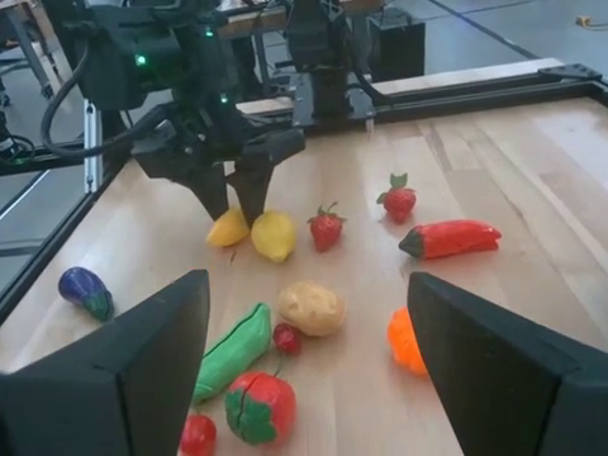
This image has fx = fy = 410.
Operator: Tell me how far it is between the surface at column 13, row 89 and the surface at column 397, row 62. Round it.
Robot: Measured point to point, the surface at column 13, row 89 and the surface at column 397, row 62 are 3.97 m apart.
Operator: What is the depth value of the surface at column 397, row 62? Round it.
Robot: In this image, the depth of the surface at column 397, row 62 is roughly 2.50 m.
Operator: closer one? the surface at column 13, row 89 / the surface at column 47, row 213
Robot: Out of the surface at column 13, row 89 and the surface at column 47, row 213, closest to the camera is the surface at column 47, row 213.
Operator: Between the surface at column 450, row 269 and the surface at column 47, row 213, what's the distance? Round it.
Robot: distance from the surface at column 450, row 269 to the surface at column 47, row 213 is roughly 2.74 m
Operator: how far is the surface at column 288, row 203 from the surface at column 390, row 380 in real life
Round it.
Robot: The 3D distance between the surface at column 390, row 380 and the surface at column 288, row 203 comes to 0.26 m.
